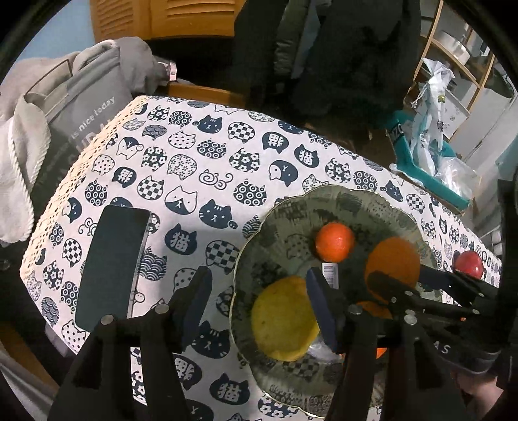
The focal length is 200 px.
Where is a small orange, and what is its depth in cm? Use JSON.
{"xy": [335, 241], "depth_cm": 20.2}
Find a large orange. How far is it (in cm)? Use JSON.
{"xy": [393, 259], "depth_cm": 14.8}
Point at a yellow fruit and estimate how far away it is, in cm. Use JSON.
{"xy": [285, 321], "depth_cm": 13.4}
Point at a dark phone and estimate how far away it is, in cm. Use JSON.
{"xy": [112, 266], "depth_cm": 17.4}
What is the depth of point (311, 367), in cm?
16.3
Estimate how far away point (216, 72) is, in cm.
59.1
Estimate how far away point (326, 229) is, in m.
0.21
